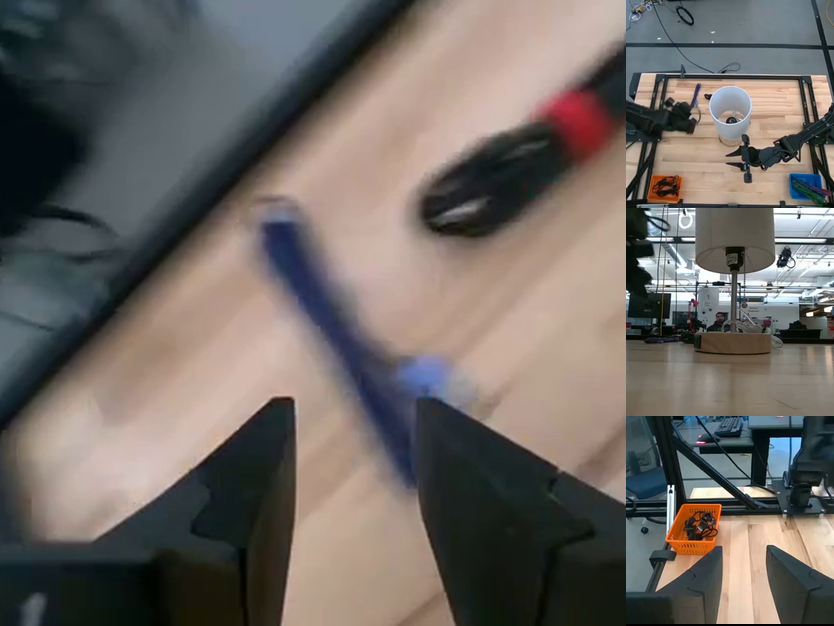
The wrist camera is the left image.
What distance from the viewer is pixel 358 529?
0.246m

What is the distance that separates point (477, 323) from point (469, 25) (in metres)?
0.207

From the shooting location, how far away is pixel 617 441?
0.216 m

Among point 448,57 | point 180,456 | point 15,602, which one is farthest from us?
point 448,57

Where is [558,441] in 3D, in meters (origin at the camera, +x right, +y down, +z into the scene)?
(0.092, 0.048, 0.226)

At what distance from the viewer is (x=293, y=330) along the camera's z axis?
0.316 meters

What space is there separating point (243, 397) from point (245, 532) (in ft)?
0.826

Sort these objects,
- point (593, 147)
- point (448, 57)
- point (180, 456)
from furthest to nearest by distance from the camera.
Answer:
point (448, 57) → point (180, 456) → point (593, 147)

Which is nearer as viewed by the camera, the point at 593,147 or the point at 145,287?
the point at 593,147

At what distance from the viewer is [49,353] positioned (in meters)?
0.392

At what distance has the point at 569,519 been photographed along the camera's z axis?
6.3cm

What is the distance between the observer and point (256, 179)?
385 mm

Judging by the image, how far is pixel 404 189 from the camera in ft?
1.068

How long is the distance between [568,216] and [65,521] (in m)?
0.302

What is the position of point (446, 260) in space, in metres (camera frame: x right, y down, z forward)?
(0.064, -0.025, 0.291)

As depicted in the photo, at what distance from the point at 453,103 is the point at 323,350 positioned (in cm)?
16.2

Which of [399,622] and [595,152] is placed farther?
[595,152]

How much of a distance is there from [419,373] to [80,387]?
225 millimetres

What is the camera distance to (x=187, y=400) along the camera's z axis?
32.8 cm

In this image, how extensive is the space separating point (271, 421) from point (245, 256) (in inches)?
10.86

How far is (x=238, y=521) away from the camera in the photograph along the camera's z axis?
0.063 metres

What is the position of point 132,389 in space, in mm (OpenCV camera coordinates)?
(-108, 46, 354)

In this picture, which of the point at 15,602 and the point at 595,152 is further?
the point at 595,152
